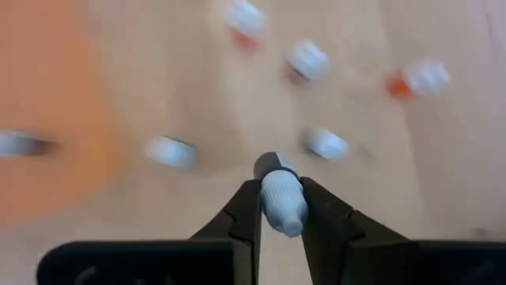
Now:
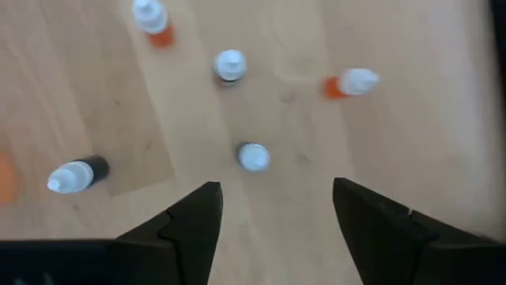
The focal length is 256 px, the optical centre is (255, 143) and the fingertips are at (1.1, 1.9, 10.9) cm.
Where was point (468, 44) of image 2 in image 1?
out of view
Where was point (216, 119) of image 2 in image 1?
[288, 113]
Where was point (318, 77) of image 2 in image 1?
[382, 75]
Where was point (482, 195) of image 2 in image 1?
out of view
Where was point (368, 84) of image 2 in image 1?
[438, 77]
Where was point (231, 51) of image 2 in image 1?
[307, 46]
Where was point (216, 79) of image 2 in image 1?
[291, 76]
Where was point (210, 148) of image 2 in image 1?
[283, 138]
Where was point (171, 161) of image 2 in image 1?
[248, 149]
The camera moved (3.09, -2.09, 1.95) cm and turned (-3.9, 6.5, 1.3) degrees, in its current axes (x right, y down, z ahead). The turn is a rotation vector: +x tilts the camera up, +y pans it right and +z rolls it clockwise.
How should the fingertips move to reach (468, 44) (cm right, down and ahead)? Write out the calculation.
Match in image 1: out of view, so can't triangulate
Depth ≈ 21.6 cm
Right of the camera ≈ 18.3 cm
Down from the camera ≈ -8.5 cm
Offset = (right, down, depth) − fingertips = (18.3, -8.5, 21.6) − (1.1, 1.9, 10.9) = (17.2, -10.4, 10.7) cm
If I closed now, would that point be between the fingertips? no
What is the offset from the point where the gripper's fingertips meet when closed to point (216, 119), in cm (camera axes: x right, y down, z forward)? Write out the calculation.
Match in image 1: (288, 113)
Lens distortion: small
Corrected for the turn = (288, 113) rotated by (3.9, -6.5, -1.3) degrees = (258, 95)
Disparity in x = 258 − 216 = 42 px
Pixels from centre = 258 − 255 = 3 px
Depth = (focal length × move right − pixels from centre × move ahead) ÷ disparity = (256 × 3.09 − 3 × 1.95) ÷ 42 = (791.04 − 5.85) ÷ 42 = 785.19 ÷ 42 = 18.7 cm
Right of the camera = (x − centre x) × depth ÷ focal length = (216 − 255) × 18.7 ÷ 256 = -2.8 cm
Down from the camera = (y − centre y) × depth ÷ focal length = (119 − 143) × 18.7 ÷ 256 = -1.8 cm
Offset = (right, down, depth) − fingertips = (-2.8, -1.8, 18.7) − (1.1, 1.9, 10.9) = (-3.9, -3.7, 7.8) cm
If I closed now, would that point be between the fingertips? no
